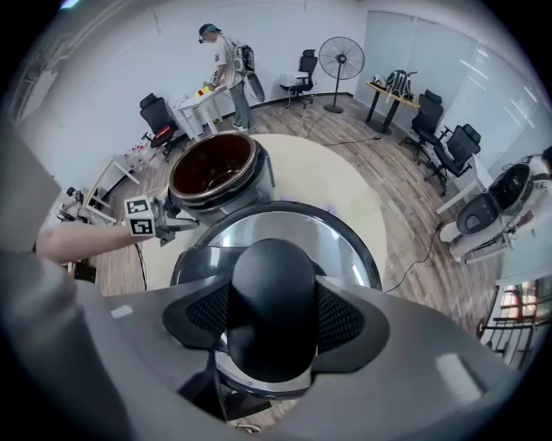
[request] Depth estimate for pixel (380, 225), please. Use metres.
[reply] 0.383 m
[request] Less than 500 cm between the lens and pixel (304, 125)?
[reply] yes
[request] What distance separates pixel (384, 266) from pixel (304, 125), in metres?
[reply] 2.341 m
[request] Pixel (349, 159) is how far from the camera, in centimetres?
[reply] 150.1 cm
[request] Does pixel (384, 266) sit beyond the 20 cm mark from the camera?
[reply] yes
